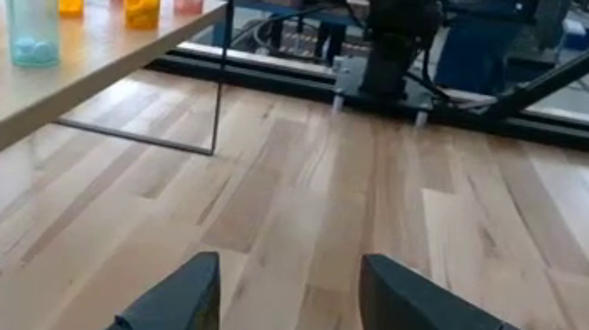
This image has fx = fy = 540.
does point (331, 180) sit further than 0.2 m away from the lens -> yes
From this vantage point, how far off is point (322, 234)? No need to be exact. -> Point (322, 234) is at a depth of 0.43 m.
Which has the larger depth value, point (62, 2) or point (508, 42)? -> Of point (62, 2) and point (508, 42), the one sitting further away is point (508, 42).
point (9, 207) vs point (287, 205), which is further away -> When point (9, 207) and point (287, 205) are compared by camera distance, the farther is point (287, 205).
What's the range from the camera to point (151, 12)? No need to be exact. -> Point (151, 12) lies at roughly 0.34 m from the camera.
